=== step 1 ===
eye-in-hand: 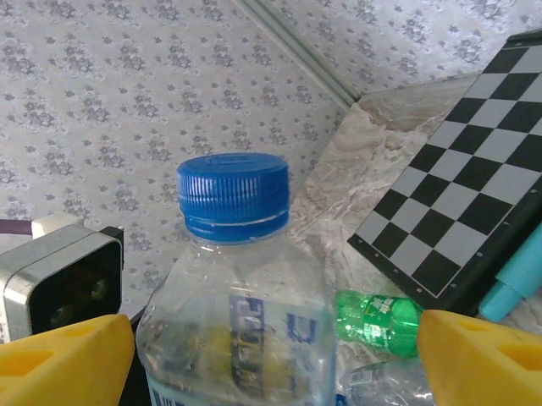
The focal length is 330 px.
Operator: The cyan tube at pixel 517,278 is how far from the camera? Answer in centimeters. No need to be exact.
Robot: 30 cm.
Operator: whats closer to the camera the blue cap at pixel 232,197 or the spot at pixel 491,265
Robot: The blue cap at pixel 232,197.
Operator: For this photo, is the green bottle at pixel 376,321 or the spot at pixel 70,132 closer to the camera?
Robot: The green bottle at pixel 376,321.
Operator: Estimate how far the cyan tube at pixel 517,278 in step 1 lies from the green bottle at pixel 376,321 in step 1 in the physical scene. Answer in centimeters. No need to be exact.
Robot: 14 cm.
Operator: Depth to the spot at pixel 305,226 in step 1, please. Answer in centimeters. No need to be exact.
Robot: 65 cm.
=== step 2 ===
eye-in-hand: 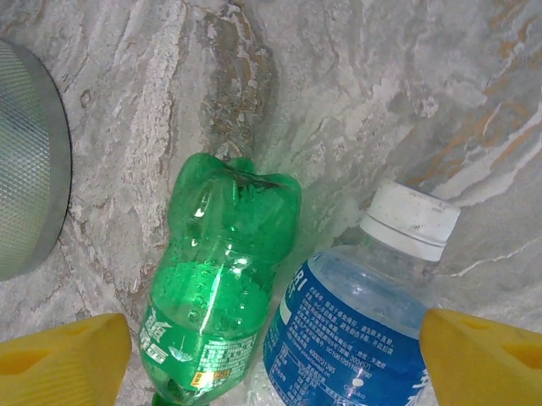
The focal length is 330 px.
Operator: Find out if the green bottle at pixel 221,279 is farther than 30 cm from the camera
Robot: No.
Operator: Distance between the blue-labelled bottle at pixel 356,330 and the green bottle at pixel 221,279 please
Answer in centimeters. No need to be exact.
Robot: 6 cm.
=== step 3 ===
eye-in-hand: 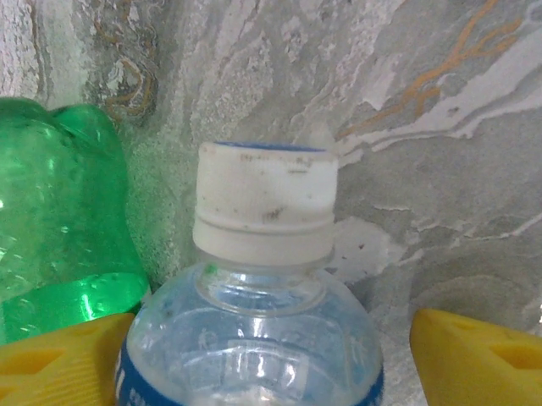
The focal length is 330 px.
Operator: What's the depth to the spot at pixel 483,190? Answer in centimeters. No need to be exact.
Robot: 8 cm.
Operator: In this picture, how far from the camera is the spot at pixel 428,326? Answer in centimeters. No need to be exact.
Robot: 8 cm.
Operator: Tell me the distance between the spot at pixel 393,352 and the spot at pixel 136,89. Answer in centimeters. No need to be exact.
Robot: 13 cm.
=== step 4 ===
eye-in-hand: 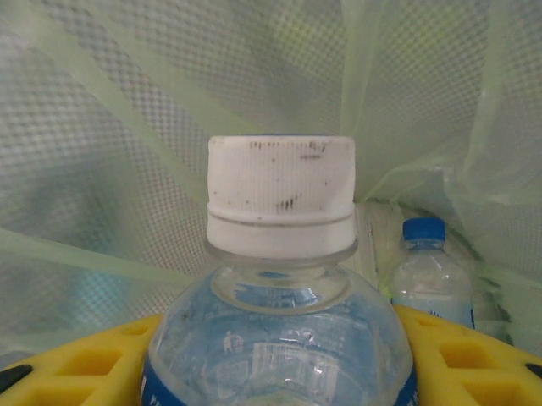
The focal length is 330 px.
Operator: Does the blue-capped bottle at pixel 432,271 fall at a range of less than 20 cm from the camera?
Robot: No.
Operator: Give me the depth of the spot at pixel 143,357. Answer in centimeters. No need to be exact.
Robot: 7 cm.
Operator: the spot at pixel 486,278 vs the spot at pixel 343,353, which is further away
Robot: The spot at pixel 486,278.
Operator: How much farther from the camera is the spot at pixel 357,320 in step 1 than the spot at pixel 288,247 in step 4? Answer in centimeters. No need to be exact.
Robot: 30 cm.
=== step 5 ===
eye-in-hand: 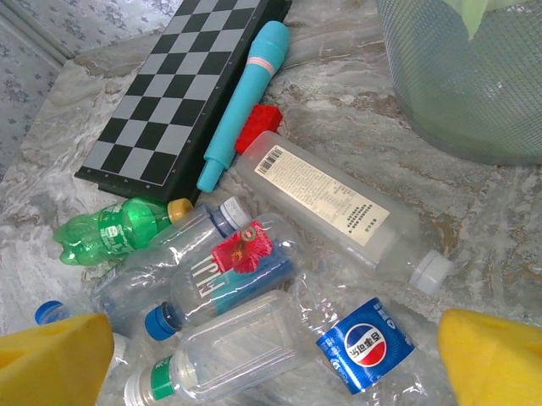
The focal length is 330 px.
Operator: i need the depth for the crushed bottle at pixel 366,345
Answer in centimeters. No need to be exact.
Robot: 21 cm.
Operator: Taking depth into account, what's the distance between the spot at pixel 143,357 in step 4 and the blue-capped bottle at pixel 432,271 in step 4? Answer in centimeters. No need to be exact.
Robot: 24 cm.
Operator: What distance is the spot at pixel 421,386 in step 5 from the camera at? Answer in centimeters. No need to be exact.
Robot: 24 cm.
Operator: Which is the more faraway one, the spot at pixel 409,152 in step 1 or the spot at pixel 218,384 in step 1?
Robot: The spot at pixel 409,152 in step 1.
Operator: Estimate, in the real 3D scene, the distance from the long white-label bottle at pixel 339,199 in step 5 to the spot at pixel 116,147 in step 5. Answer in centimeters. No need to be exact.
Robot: 32 cm.
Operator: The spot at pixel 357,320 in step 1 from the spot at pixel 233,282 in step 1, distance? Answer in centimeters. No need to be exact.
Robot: 32 cm.
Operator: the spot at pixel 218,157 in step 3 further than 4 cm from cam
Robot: Yes.
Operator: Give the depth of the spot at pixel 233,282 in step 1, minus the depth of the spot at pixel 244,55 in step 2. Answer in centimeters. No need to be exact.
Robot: -9 cm.
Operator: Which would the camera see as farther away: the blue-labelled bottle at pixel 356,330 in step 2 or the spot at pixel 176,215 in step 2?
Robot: The spot at pixel 176,215 in step 2.
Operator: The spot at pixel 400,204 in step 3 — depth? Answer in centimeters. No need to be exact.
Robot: 9 cm.
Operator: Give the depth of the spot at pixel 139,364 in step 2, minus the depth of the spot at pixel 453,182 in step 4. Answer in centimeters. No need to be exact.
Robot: 5 cm.
